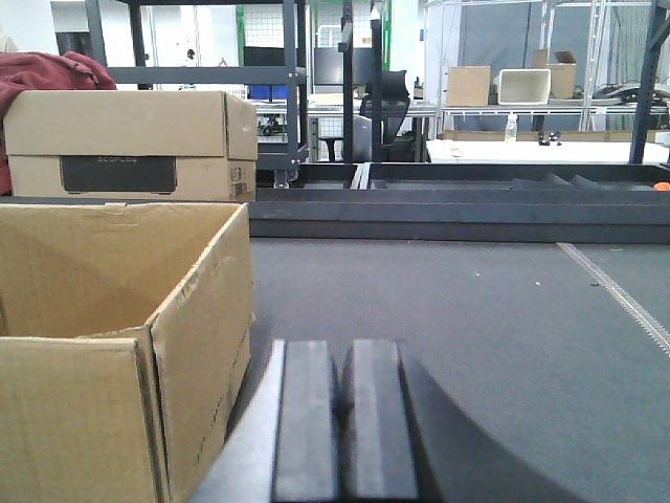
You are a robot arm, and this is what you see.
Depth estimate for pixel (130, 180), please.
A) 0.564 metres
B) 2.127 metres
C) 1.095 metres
C
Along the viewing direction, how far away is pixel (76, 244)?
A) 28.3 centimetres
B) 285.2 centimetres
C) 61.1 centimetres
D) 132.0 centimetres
C
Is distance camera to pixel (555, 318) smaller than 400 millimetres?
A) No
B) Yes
A
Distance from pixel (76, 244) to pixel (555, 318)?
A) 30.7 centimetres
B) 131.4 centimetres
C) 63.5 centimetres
C
